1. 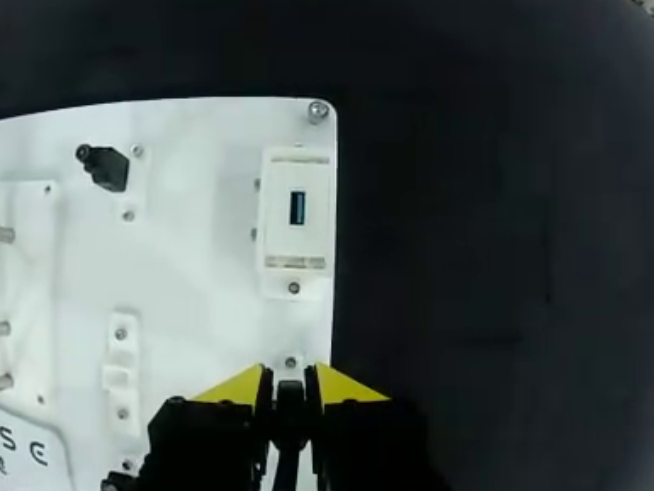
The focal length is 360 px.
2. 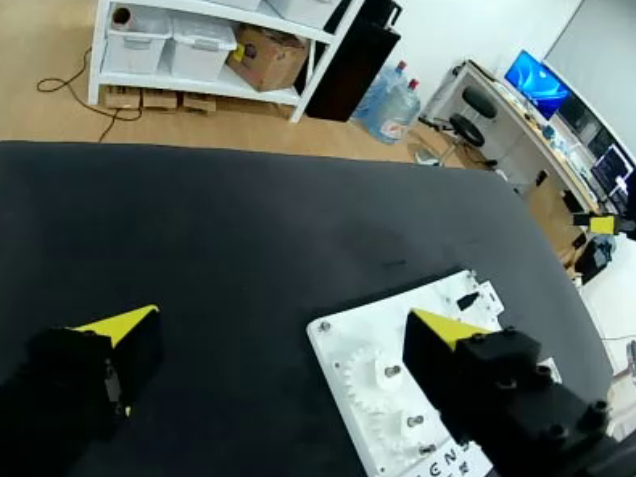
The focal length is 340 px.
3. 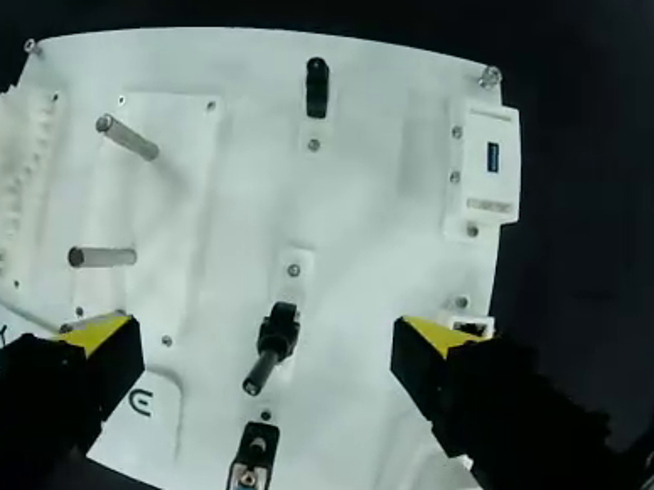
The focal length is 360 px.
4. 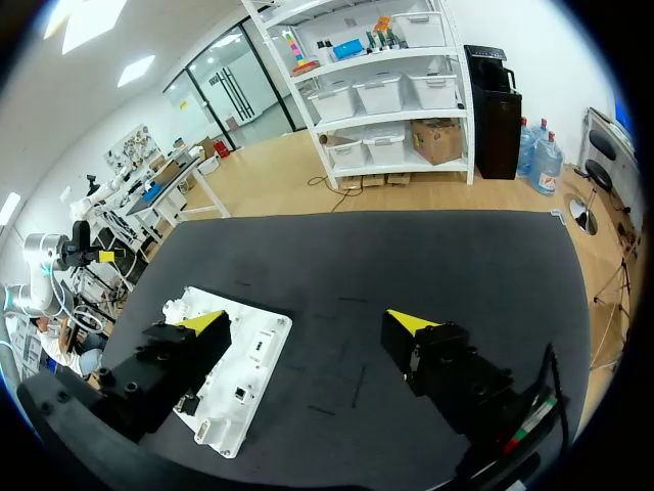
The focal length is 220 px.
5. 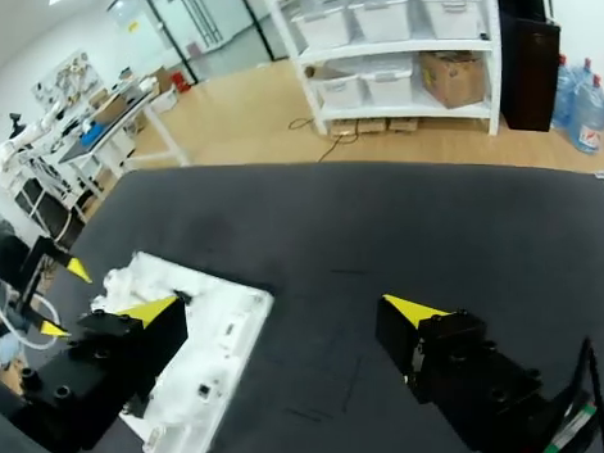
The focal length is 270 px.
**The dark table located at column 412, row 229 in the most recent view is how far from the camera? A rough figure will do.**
300 mm.

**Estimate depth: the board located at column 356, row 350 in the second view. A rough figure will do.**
310 mm.

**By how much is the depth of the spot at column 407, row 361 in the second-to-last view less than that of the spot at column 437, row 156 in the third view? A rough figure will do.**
80 mm.

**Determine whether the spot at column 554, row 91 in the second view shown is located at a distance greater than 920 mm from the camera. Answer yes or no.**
Yes.

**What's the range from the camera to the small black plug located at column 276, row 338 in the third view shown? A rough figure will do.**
121 mm.

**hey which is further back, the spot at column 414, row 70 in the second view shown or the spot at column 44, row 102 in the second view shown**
The spot at column 414, row 70 in the second view shown.

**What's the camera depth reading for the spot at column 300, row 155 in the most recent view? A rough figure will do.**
1583 mm.

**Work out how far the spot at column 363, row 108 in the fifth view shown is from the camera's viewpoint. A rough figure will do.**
1419 mm.

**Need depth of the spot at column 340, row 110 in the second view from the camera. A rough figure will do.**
1934 mm.

